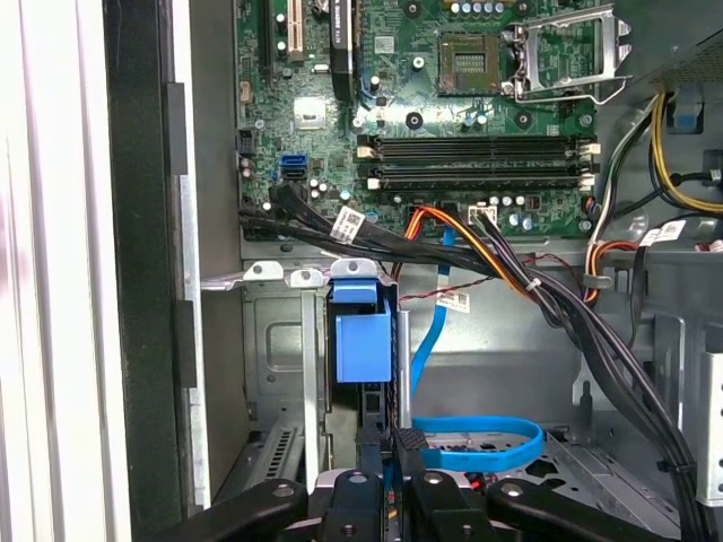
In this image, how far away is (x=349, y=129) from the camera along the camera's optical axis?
30.6 centimetres

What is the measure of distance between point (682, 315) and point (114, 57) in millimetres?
279

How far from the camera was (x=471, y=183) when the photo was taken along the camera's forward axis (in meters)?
0.294

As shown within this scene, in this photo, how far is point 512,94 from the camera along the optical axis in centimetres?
30.5

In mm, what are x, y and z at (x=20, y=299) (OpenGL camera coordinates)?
(-252, -18, -331)

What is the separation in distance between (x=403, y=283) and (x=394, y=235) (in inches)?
3.43

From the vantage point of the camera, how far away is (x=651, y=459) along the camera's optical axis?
26.1cm

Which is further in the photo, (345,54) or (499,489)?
(345,54)

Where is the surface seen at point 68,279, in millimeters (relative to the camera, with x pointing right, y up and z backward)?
(-216, -3, -330)

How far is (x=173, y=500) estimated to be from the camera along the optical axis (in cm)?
15.9

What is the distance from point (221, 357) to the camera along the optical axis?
0.854ft

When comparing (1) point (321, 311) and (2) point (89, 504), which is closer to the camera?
(1) point (321, 311)

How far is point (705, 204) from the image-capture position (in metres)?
0.270

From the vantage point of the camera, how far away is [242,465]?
0.273 m

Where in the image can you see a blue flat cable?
[488, 462]

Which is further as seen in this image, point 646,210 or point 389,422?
point 646,210

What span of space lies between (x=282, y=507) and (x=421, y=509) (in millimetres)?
32

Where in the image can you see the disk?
[362, 340]

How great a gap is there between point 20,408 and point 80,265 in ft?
0.388
